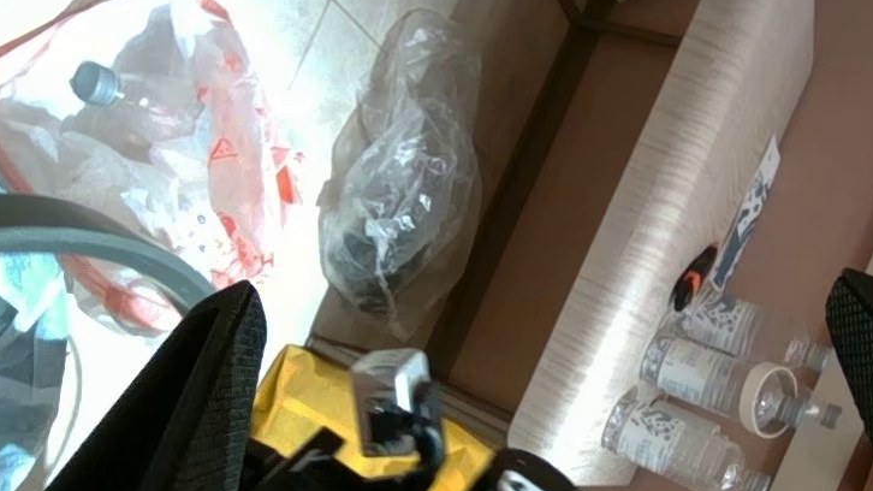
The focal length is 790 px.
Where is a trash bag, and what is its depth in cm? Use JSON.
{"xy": [404, 202], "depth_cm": 86.2}
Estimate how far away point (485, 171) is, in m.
1.198
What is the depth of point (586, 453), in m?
0.854
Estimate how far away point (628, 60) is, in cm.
123.0
